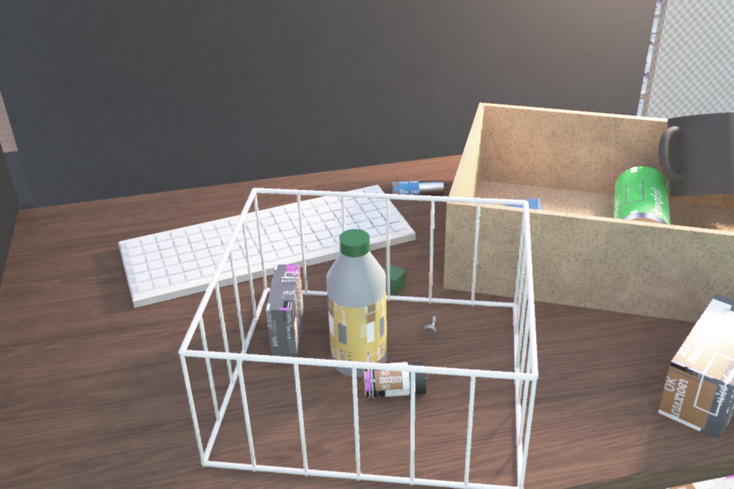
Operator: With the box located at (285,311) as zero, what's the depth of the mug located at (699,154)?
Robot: 152 millimeters.
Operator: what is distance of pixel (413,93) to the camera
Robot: 1386 millimeters.
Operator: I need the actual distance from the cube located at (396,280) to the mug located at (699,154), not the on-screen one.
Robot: 397 millimeters.
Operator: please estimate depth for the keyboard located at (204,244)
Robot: 1060 millimeters.
